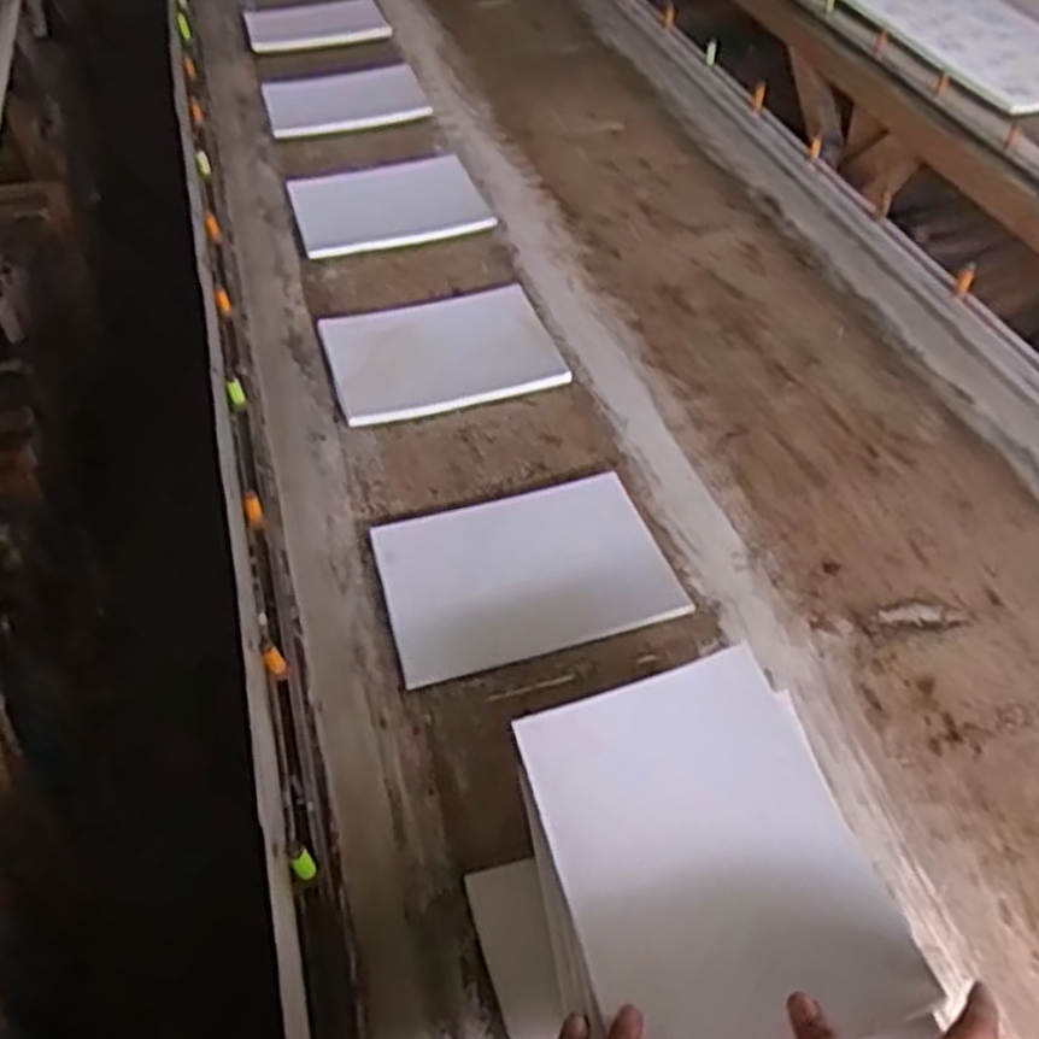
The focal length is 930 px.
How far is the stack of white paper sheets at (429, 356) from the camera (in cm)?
117.9
